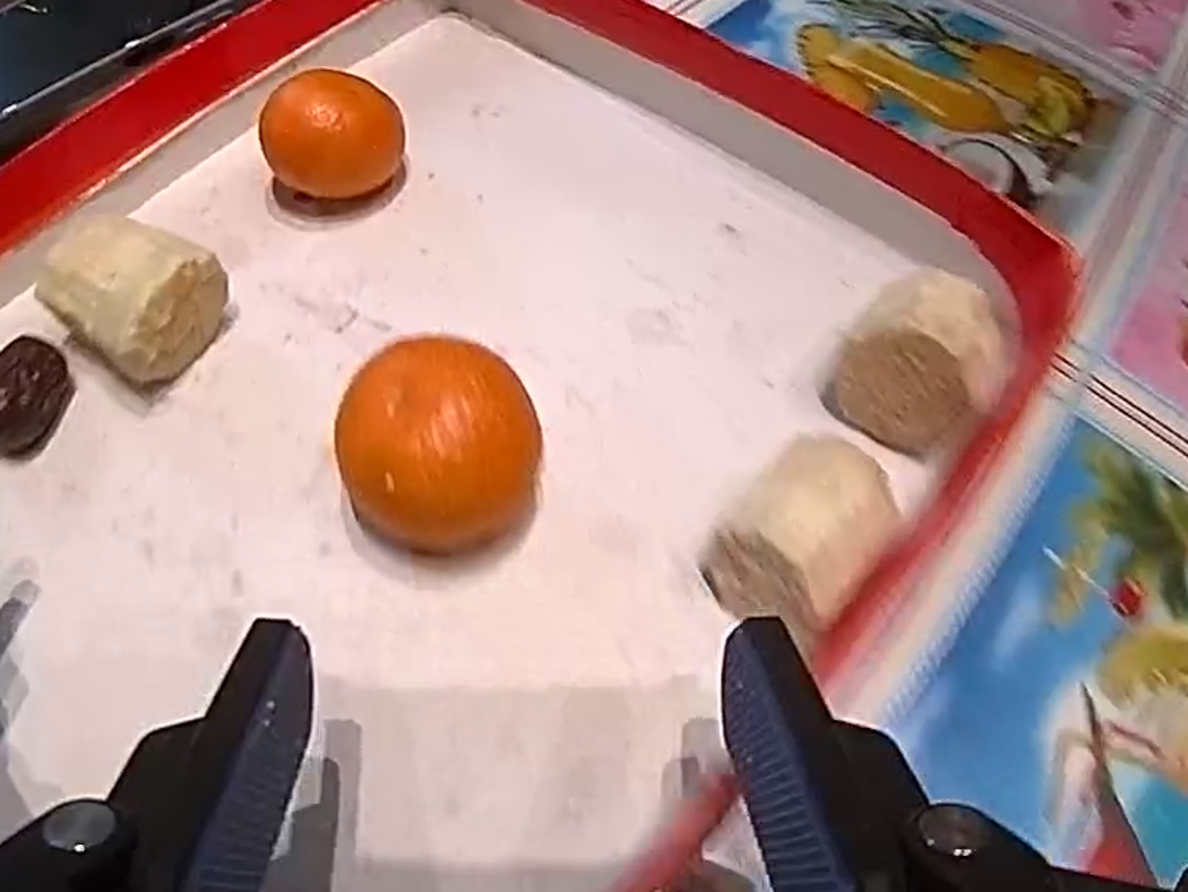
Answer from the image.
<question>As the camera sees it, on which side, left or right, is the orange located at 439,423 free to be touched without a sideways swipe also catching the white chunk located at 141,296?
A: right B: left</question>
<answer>A</answer>
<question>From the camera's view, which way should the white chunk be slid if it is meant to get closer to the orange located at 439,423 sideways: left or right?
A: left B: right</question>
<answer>B</answer>
